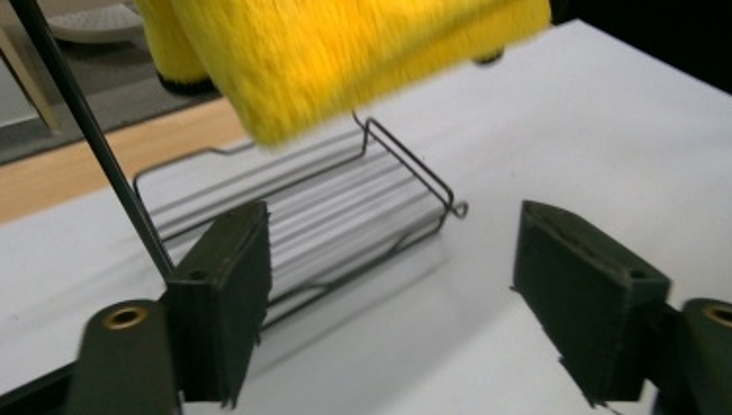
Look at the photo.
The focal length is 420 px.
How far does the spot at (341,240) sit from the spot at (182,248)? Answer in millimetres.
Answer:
Around 122 mm.
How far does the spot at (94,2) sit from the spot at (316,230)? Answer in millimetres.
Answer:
Around 1205 mm.
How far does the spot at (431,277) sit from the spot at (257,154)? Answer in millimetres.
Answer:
Around 196 mm.
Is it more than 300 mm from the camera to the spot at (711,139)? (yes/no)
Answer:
yes
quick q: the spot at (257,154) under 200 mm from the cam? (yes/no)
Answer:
no
